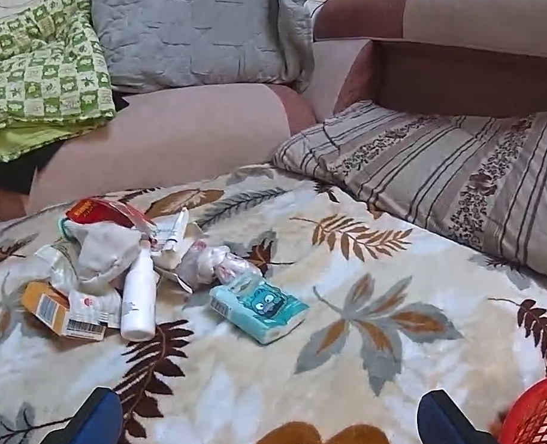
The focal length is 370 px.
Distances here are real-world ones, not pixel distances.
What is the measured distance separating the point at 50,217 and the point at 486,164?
74.8cm

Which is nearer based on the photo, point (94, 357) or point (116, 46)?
point (94, 357)

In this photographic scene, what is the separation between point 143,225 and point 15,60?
0.67 meters

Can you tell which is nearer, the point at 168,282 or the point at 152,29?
the point at 168,282

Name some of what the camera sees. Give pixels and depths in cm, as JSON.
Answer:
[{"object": "teal packet", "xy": [261, 310], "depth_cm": 30.9}, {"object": "white bottle", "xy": [138, 301], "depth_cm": 29.5}]

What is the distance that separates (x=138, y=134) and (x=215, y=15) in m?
0.40

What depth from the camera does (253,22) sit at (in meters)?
0.89

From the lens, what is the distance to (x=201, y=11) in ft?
2.70

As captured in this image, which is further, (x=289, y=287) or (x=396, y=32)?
(x=396, y=32)

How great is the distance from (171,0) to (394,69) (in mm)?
592

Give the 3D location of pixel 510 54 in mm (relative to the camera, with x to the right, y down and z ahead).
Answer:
(441, -341, 542)

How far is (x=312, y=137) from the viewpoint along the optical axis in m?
0.80

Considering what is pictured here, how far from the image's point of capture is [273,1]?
2.920 feet

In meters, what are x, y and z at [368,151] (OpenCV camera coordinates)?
(0.185, -0.143, 0.705)

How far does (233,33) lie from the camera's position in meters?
0.88

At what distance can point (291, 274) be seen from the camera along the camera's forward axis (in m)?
0.40

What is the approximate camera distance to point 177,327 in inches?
12.31

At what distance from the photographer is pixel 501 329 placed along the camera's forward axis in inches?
11.72
